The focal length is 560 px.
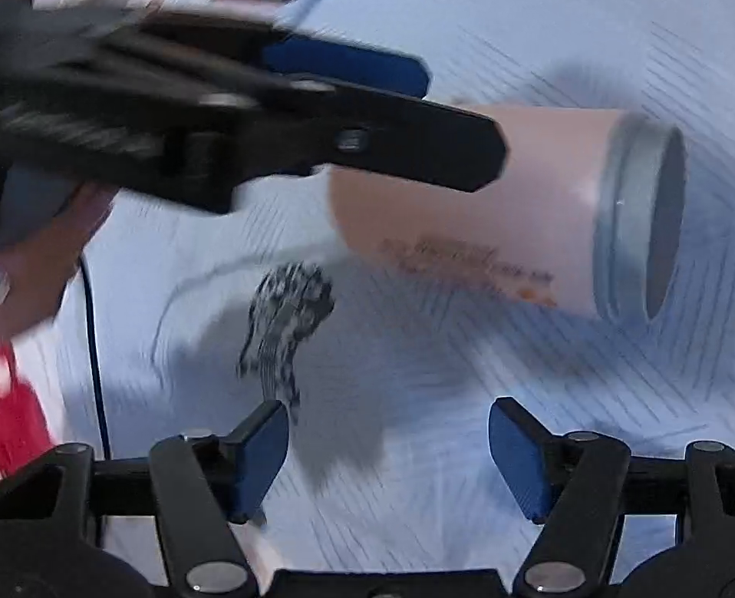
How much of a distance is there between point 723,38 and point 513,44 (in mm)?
97

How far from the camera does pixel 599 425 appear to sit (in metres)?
0.176

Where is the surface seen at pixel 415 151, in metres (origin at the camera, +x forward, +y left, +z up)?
(0.114, -0.010, 0.030)

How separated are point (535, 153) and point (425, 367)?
0.339ft

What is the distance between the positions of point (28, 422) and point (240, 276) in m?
0.252

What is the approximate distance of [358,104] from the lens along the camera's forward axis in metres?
0.106

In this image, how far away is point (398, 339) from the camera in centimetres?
22.7

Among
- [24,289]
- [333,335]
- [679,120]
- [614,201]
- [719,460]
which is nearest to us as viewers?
[719,460]

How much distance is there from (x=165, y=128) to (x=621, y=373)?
155 millimetres

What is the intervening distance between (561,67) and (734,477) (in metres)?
0.196

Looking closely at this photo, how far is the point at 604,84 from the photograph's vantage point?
0.209 metres

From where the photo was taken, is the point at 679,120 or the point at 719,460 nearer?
the point at 719,460

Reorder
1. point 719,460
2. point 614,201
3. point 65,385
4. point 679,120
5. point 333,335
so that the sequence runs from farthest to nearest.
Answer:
point 65,385 > point 333,335 > point 679,120 > point 614,201 > point 719,460

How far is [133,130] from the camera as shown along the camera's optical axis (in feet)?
0.309

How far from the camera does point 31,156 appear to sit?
9.5cm

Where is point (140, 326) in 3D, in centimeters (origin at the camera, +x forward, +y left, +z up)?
(32.2, 13.5, -1.7)

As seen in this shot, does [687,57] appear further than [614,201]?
Yes

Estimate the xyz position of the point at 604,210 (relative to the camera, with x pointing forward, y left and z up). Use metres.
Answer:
(0.126, -0.056, 0.021)

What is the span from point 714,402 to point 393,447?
4.65 inches

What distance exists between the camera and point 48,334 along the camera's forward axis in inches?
15.21

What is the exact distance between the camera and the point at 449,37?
26.3 cm

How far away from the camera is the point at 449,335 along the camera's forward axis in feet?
0.704

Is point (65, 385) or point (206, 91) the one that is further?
point (65, 385)
